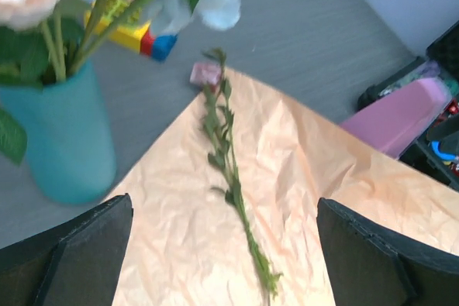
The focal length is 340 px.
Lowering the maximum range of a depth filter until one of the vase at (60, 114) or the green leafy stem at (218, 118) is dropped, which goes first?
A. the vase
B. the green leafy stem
B. the green leafy stem
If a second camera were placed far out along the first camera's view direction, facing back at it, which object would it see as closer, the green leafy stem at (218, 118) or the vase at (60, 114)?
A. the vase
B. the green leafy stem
B. the green leafy stem
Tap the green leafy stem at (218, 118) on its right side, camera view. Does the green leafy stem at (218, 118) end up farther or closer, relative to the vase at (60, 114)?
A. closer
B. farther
A. closer
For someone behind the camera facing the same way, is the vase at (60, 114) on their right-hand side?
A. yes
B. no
B. no
